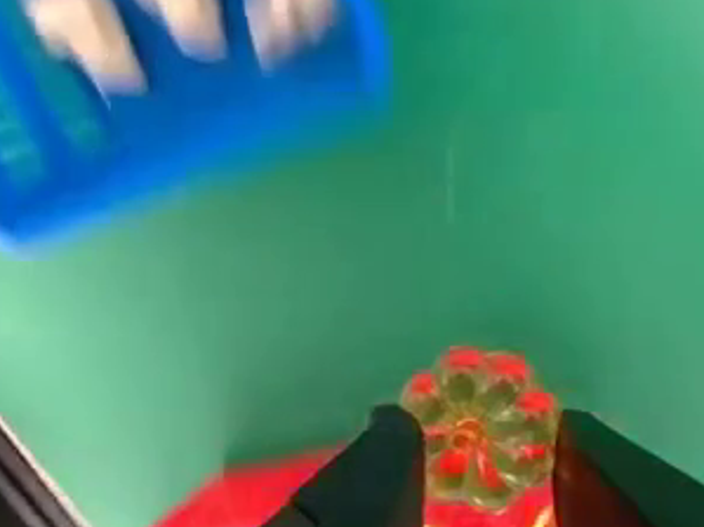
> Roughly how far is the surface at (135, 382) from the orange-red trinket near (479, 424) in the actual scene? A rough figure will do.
~21 centimetres
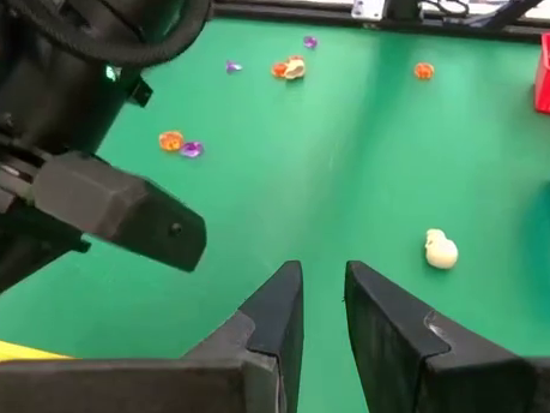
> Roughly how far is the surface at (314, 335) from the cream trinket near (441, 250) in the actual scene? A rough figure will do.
~12 centimetres
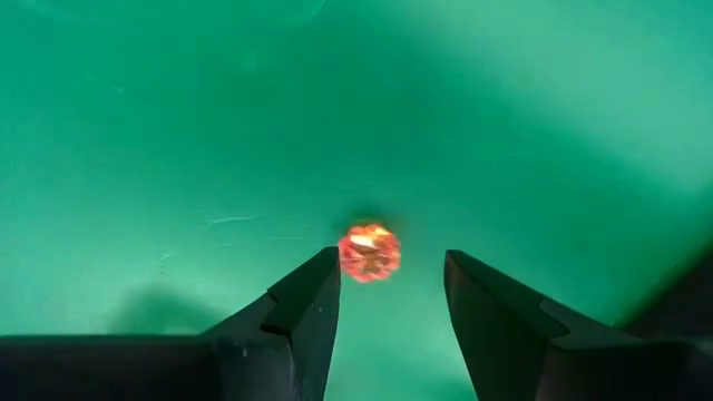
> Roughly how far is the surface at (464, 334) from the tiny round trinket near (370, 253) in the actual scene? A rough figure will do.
~6 centimetres
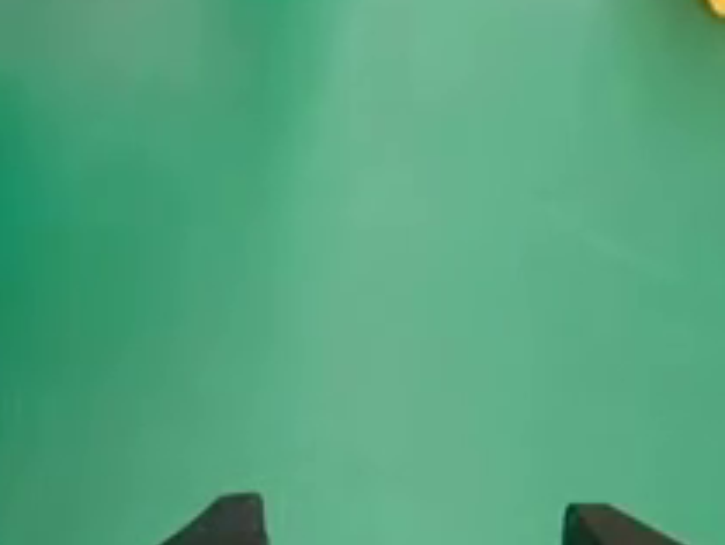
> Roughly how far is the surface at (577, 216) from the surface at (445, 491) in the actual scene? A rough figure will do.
~12 centimetres
